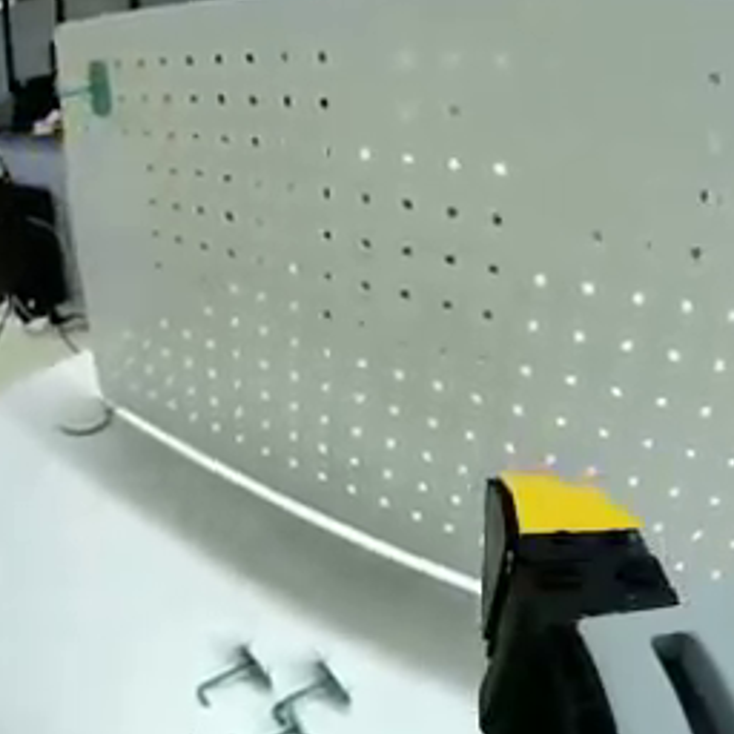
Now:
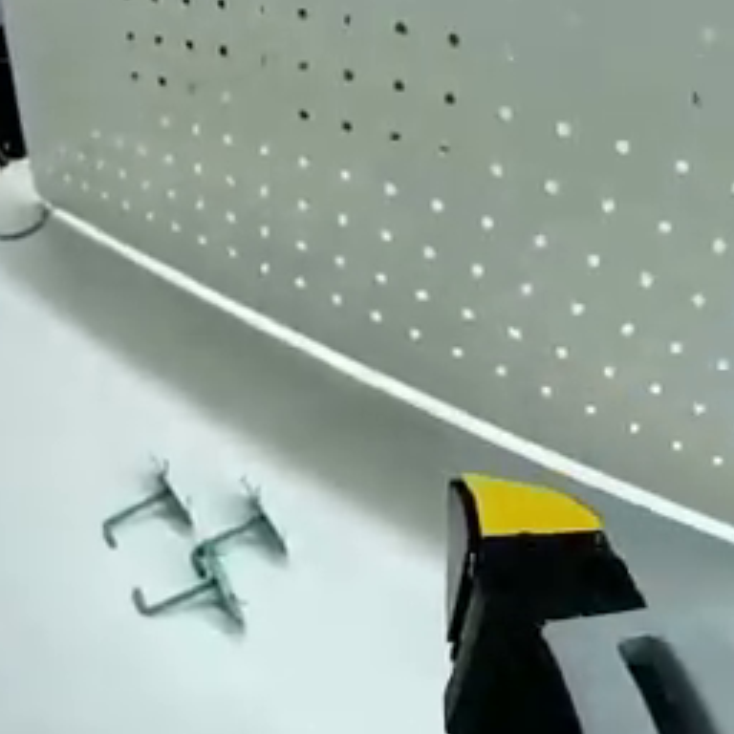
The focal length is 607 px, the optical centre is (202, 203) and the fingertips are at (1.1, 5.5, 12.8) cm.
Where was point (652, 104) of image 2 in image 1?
[651, 309]
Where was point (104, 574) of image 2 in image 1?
[199, 726]
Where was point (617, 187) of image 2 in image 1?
[623, 376]
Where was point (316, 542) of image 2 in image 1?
[376, 692]
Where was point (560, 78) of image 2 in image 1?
[578, 299]
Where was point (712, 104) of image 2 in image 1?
[699, 305]
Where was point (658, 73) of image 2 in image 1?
[655, 282]
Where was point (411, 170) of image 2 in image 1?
[454, 374]
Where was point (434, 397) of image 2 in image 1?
[471, 572]
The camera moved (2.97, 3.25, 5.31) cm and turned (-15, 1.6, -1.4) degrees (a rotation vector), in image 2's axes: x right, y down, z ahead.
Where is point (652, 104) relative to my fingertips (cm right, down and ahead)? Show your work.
Match in image 1: (651, 309)
Lens distortion: too large to triangulate
Depth by eye ≈ 17.5 cm
Right of the camera ≈ 16.5 cm
Down from the camera ≈ -3.6 cm
From the fingertips = (right, down, depth) - fingertips = (16.5, -3.6, 17.5) - (1.1, 5.5, 12.8) = (15.4, -9.1, 4.7) cm
Would closing now pinch that exact spot? no
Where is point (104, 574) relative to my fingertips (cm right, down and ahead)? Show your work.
Match in image 1: (199, 726)
Lens distortion: too large to triangulate
Depth by eye ≈ 23.7 cm
Right of the camera ≈ -4.4 cm
Down from the camera ≈ 17.0 cm
From the fingertips = (right, down, depth) - fingertips = (-4.4, 17.0, 23.7) - (1.1, 5.5, 12.8) = (-5.5, 11.5, 10.9) cm
Would closing now pinch that exact spot? no
